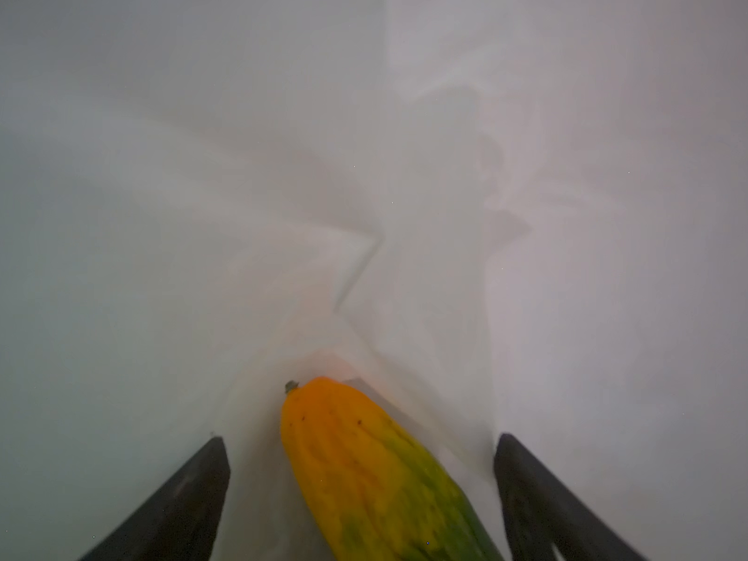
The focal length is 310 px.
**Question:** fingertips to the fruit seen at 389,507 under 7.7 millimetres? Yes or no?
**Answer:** No.

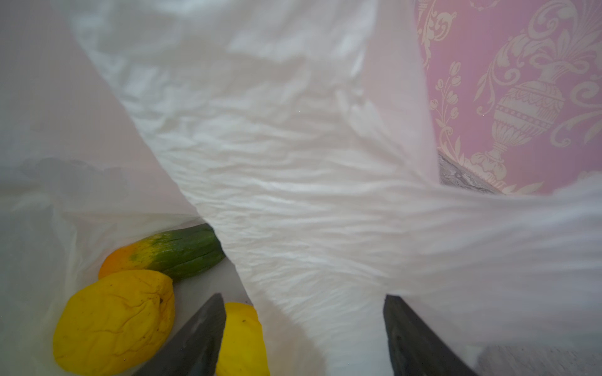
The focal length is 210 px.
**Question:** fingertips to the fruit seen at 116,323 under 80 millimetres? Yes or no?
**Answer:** No.

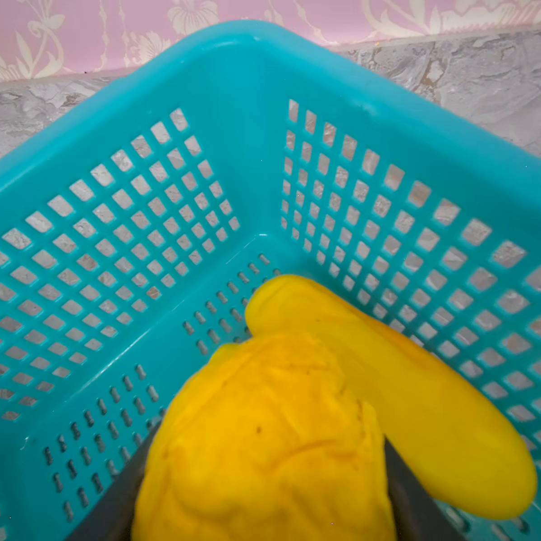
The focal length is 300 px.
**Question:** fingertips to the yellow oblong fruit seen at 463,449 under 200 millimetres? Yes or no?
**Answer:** Yes.

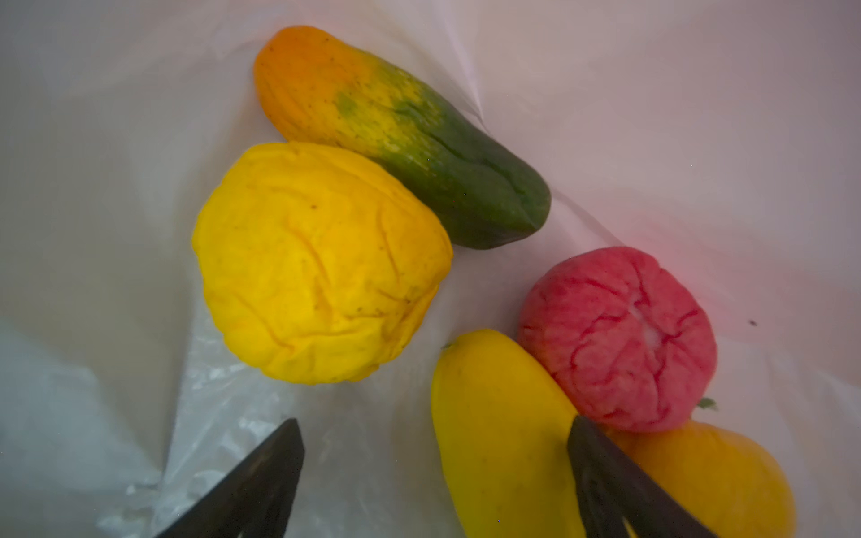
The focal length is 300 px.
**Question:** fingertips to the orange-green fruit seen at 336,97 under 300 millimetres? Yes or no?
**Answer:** Yes.

